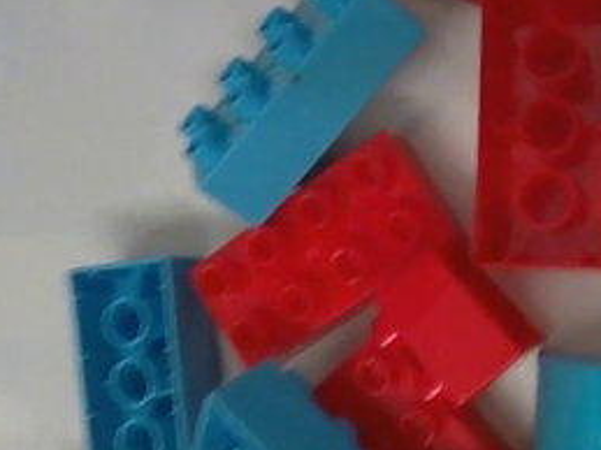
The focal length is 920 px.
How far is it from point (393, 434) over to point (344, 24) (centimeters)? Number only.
9.6

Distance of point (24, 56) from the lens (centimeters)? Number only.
28.6

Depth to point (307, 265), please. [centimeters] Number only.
22.6

